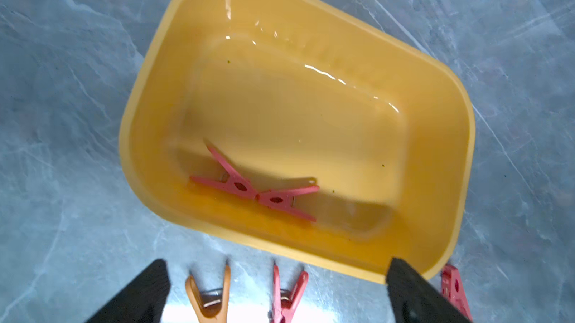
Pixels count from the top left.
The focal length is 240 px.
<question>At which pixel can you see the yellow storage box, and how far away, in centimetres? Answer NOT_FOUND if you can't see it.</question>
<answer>x=143, y=128, 16 cm</answer>
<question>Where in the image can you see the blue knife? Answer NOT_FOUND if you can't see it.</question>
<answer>NOT_FOUND</answer>
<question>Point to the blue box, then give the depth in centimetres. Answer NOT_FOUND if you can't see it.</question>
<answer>NOT_FOUND</answer>
